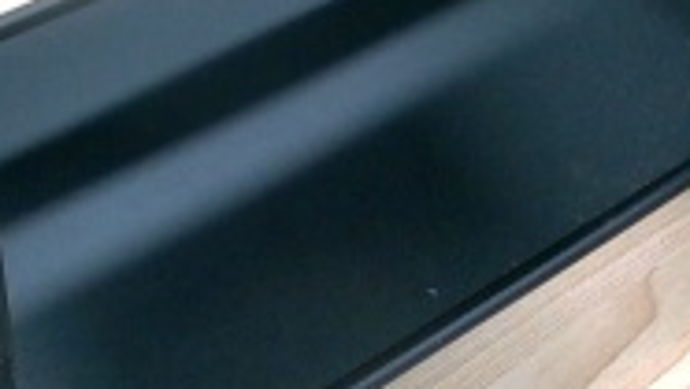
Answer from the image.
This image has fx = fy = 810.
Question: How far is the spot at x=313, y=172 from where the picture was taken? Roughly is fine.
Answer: From where the picture was taken, the spot at x=313, y=172 is about 11 inches away.

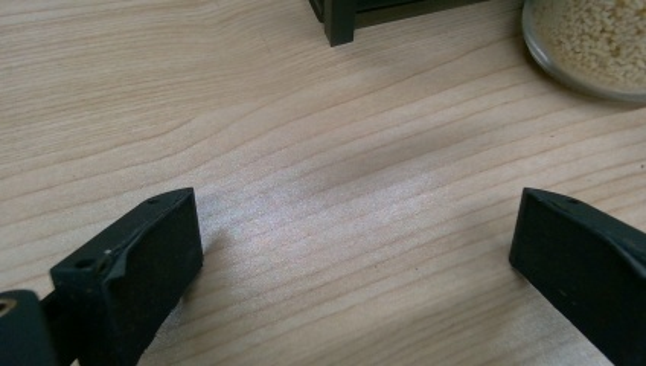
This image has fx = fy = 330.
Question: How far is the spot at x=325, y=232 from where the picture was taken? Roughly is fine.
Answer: From where the picture was taken, the spot at x=325, y=232 is about 5 inches away.

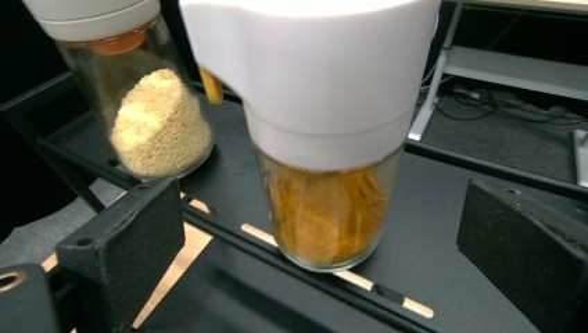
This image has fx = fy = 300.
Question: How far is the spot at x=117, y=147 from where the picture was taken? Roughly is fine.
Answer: From where the picture was taken, the spot at x=117, y=147 is about 8 inches away.

